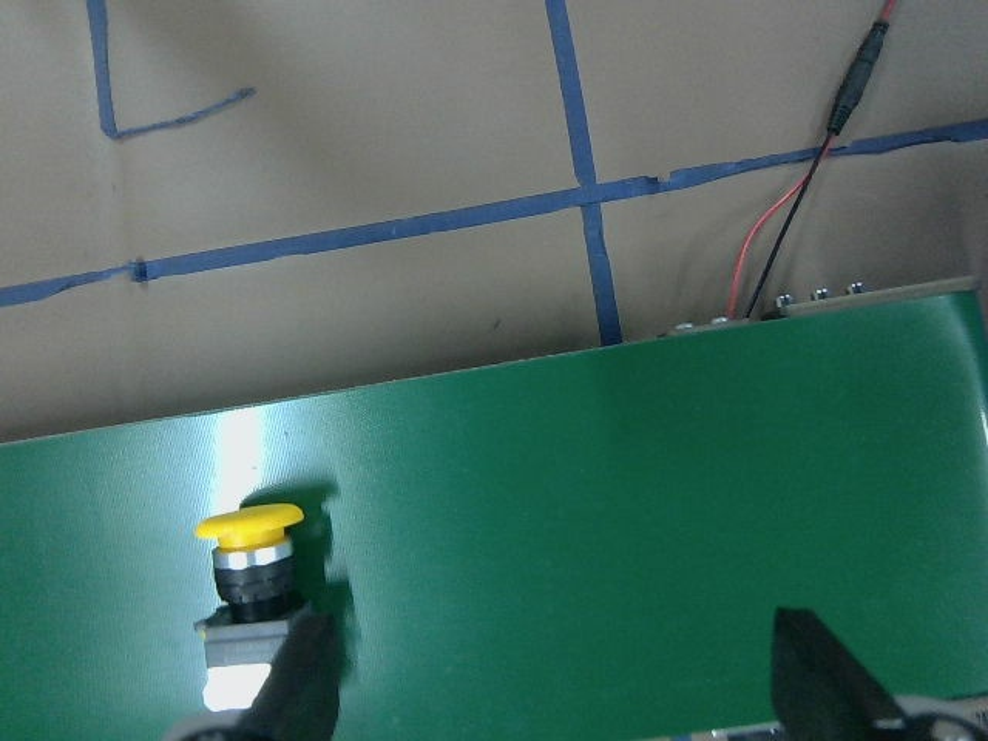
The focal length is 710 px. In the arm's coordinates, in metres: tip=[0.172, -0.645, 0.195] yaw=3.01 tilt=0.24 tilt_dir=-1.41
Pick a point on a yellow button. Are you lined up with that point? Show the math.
Yellow button: at (252, 528)
Where the gripper would land: (552, 562)
Gap right in the image ≈ -0.114 m
Gap up in the image ≈ 0.015 m
Image right, in the arm's axes = (cos(yaw), sin(yaw)) = (cos(3.01), sin(3.01)) = (-0.991, 0.131)
Image up, in the arm's axes = (-sin(yaw), cos(yaw)) = (-0.131, -0.991)
Move = gap right × image right + gap up × image up = -0.114 × (-0.991, 0.131) + 0.015 × (-0.131, -0.991) = (0.111, -0.030) m
Target = tip + move = (0.172, -0.645) + (0.111, -0.030) = (0.283, -0.675) m
Distance to move = √(0.111² + (-0.030)²) = 0.115 m
Lined up (within 0.02 m)? 0.115 ≥ 0.02, so no
